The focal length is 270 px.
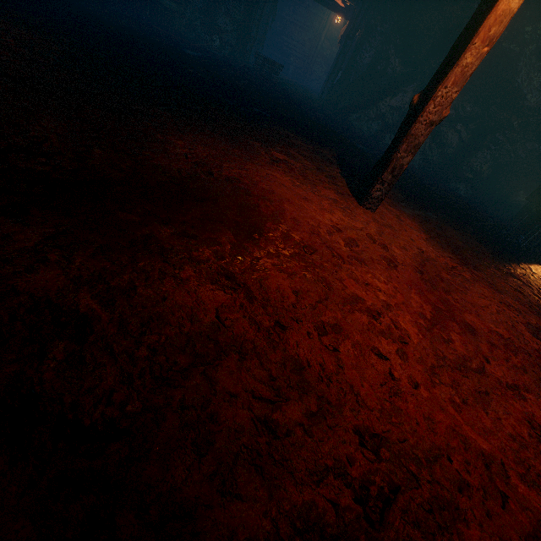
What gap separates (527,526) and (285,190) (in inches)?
112

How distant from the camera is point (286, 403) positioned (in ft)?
3.99

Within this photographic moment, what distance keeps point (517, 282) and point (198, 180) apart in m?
4.89

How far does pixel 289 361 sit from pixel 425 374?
39.6 inches

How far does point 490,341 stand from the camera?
2438 millimetres

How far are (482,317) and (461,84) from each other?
2.52m

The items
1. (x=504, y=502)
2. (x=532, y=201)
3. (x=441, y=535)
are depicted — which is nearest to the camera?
(x=441, y=535)

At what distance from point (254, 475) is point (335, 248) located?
1.91 meters

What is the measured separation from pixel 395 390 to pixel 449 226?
184 inches

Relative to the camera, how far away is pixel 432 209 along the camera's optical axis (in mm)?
5750

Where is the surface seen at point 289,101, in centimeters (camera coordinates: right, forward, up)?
(62, 884, 551)

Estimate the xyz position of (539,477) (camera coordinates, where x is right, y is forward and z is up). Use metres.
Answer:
(1.46, 1.47, -1.12)

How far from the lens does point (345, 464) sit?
3.71ft

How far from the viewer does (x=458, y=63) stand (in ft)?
9.41

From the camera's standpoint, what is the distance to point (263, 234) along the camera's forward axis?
7.00 ft

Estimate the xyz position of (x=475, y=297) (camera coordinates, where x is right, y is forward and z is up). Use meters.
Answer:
(2.29, 3.02, -0.30)

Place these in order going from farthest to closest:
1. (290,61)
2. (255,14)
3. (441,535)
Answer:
1. (290,61)
2. (255,14)
3. (441,535)

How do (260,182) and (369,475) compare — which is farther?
(260,182)

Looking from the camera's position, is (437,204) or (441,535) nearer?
(441,535)

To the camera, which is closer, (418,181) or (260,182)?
(260,182)

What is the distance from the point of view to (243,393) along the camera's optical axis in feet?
3.85

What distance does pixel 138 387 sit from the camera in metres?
1.03

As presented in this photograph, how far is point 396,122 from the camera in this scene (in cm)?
1057
